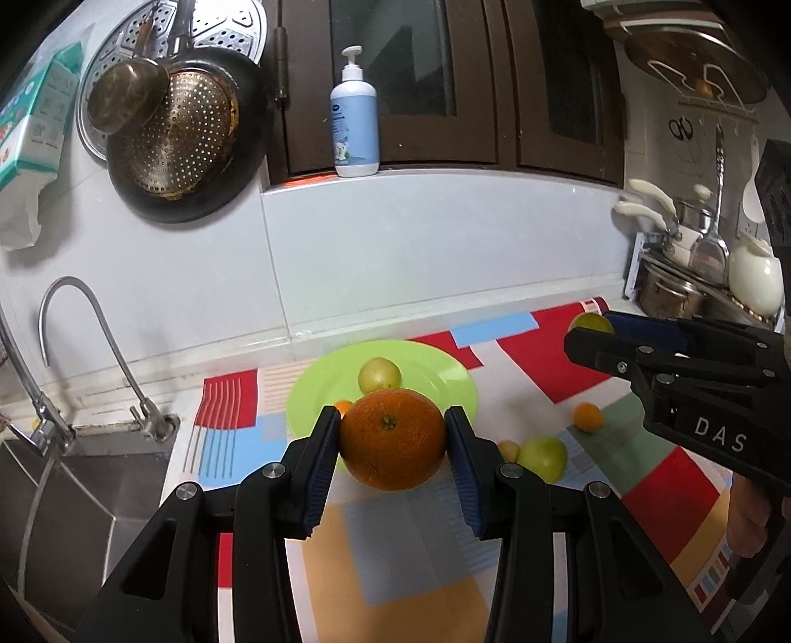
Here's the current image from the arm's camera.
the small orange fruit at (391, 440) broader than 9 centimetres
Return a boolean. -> False
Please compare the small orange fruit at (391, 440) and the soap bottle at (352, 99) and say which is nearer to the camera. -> The small orange fruit
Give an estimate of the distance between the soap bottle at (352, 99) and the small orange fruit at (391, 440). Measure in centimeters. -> 37.6 centimetres
